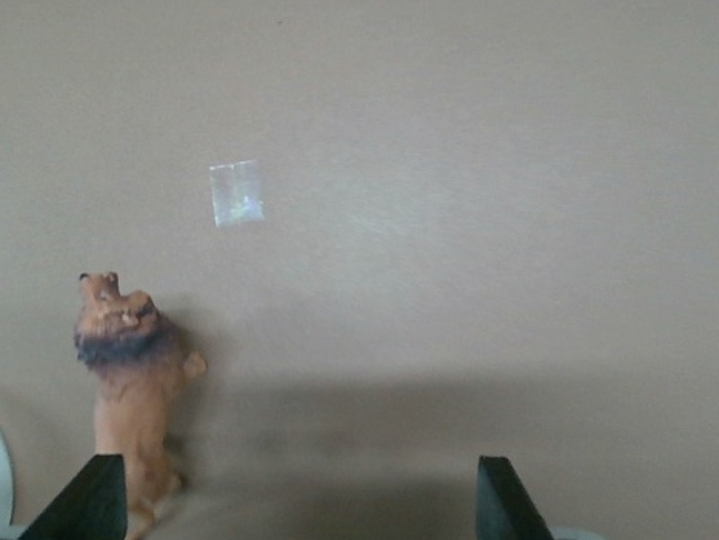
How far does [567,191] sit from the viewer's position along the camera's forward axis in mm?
273

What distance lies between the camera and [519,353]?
27.1 cm

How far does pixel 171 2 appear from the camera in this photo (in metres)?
0.29

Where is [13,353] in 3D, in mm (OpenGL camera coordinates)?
(-168, -40, -284)

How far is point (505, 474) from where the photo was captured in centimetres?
14.0

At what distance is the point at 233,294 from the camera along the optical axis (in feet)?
0.92

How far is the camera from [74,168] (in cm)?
28.6

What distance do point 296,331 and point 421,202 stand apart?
0.08m

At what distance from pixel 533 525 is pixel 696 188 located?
0.21m

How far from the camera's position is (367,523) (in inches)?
10.68

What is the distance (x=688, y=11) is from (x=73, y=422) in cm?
34.6

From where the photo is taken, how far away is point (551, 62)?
275 mm

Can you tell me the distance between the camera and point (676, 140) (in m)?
0.27

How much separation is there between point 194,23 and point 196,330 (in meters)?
0.15

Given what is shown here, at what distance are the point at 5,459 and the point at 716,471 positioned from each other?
1.055ft

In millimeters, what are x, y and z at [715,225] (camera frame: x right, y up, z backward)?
(158, 20, -268)

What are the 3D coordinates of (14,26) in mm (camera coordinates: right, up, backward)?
(-175, 124, -290)

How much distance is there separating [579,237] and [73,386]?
0.808 feet
